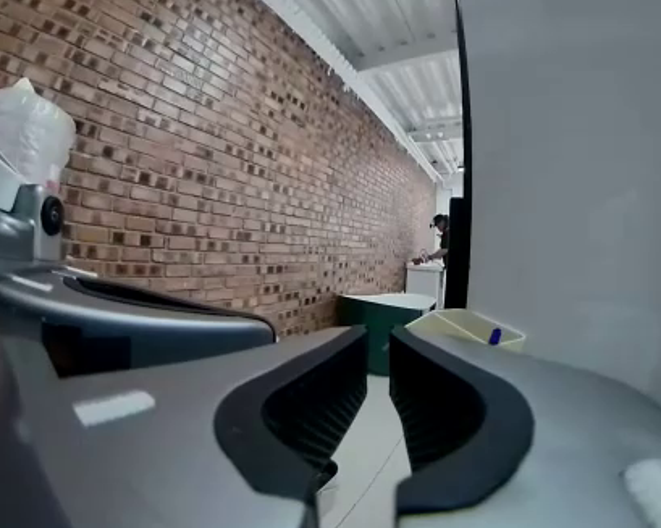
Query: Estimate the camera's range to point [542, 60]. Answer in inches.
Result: 5.7 in
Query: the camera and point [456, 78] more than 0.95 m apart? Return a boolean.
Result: True
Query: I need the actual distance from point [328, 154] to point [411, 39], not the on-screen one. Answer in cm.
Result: 139.6 cm
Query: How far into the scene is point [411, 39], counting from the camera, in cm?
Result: 153.9 cm
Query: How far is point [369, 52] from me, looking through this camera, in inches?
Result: 70.9 in
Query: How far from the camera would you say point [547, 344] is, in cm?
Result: 18.4 cm
